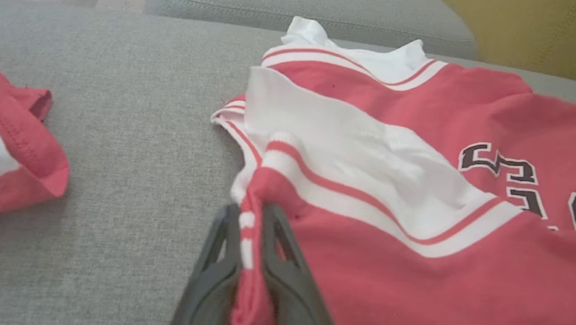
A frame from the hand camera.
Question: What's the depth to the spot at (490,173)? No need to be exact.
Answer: 22 cm.

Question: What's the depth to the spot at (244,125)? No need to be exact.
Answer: 20 cm.

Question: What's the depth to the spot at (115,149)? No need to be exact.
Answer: 19 cm.

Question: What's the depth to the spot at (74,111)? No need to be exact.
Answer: 20 cm.

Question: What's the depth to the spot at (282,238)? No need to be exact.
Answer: 9 cm.

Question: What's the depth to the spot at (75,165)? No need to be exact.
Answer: 17 cm.

